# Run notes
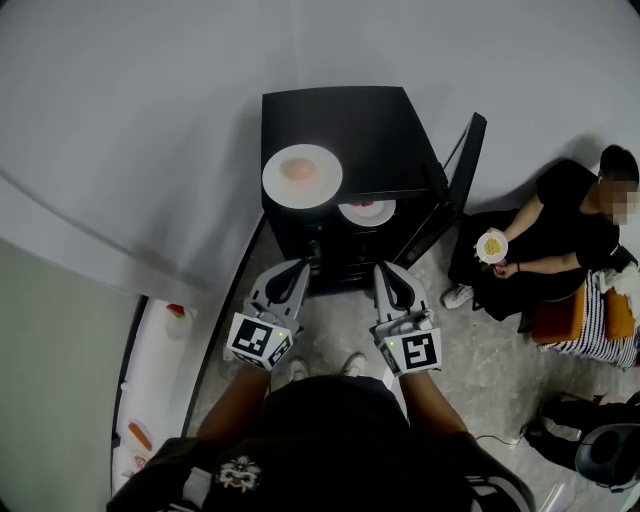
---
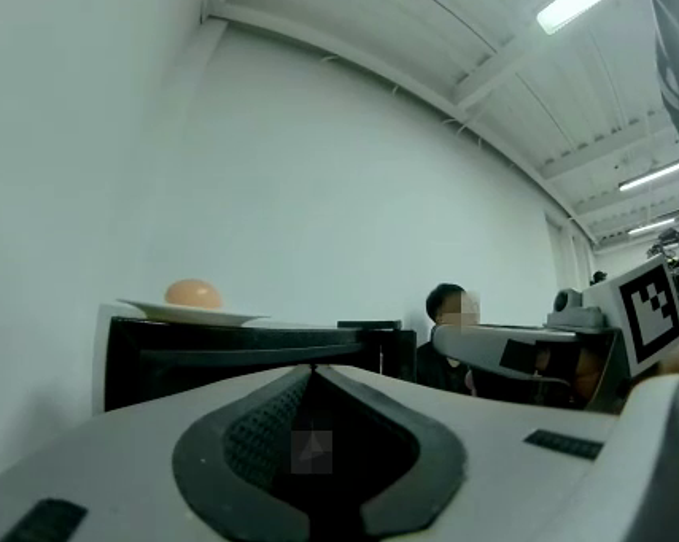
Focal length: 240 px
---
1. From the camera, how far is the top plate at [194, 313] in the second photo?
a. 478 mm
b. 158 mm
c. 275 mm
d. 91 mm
b.
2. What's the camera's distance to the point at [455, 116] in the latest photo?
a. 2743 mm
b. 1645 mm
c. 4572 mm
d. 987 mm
b.
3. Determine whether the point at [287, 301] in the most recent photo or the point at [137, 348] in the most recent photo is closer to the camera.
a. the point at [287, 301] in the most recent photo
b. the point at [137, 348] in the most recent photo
b.
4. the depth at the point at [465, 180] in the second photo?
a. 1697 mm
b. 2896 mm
a.
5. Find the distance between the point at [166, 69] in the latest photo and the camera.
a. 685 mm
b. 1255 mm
a.
